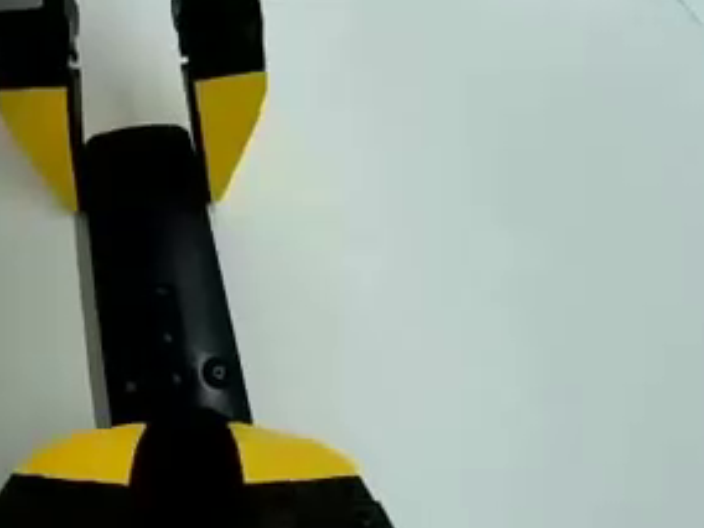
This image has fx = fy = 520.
From where the picture was taken, the point at (63, 308) is about 14.1 centimeters away.
The camera sees the point at (122, 63) at a depth of 18.2 centimeters.
The depth of the point at (340, 420) is 15.4 centimeters.
